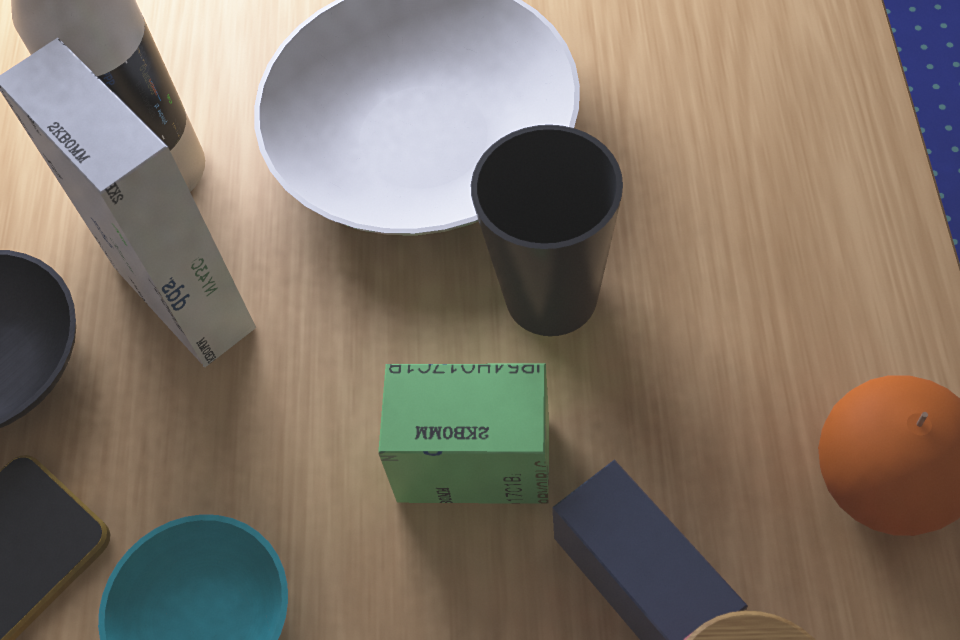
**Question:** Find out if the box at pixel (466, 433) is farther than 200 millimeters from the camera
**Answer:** yep

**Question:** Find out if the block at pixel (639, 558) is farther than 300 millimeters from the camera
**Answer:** yep

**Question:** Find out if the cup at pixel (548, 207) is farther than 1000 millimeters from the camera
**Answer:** nope

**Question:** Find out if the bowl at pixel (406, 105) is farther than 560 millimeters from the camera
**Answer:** yep

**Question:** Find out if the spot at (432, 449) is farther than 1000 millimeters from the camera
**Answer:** nope

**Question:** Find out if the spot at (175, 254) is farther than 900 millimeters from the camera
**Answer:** nope

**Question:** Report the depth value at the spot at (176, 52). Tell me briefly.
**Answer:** Seen from the camera, the spot at (176, 52) lies at a depth of 767 millimeters.

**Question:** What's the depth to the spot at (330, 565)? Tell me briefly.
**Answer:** The camera is separated from the spot at (330, 565) by 592 millimeters.

